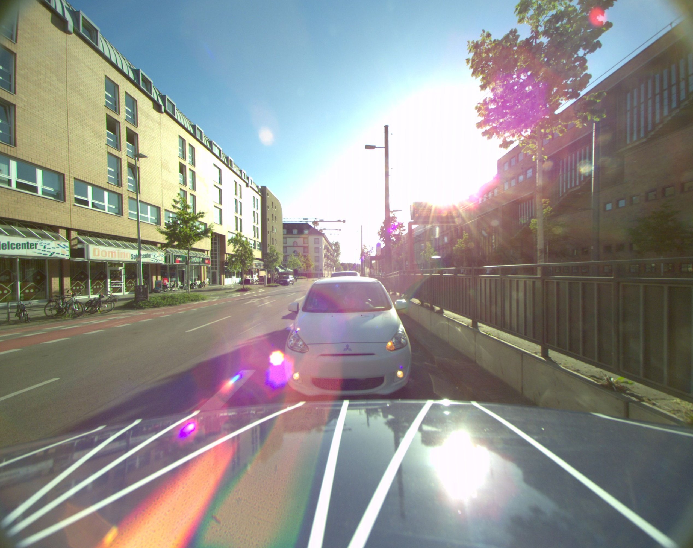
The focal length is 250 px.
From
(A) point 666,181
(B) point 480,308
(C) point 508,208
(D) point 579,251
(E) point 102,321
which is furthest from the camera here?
(C) point 508,208

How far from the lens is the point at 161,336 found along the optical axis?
7.33 m

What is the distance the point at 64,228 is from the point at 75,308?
8.14 metres

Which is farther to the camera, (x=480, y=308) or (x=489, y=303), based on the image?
(x=480, y=308)

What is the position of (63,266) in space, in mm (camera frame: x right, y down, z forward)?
(-18033, -475, 15877)

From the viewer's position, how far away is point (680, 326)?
149cm

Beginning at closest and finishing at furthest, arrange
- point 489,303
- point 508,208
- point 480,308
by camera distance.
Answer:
point 489,303
point 480,308
point 508,208

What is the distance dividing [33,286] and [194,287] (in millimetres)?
15079

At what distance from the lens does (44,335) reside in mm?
8054

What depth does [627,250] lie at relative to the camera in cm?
2396

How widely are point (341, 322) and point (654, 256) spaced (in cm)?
3279

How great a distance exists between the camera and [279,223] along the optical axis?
2388 inches

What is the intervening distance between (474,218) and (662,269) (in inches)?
1316

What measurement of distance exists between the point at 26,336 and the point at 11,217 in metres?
9.96

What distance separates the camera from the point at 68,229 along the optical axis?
621 inches

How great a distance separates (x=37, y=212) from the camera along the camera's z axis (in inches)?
552

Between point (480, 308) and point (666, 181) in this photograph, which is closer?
point (480, 308)

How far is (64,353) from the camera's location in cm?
592

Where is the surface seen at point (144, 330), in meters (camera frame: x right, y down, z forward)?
(-6.89, 1.92, 8.47)

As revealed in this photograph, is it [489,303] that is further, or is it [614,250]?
[614,250]

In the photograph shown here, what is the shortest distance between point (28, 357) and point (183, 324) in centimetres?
371

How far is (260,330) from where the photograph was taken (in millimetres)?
7688

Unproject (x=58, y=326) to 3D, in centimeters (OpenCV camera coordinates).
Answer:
(-1126, 206, 974)
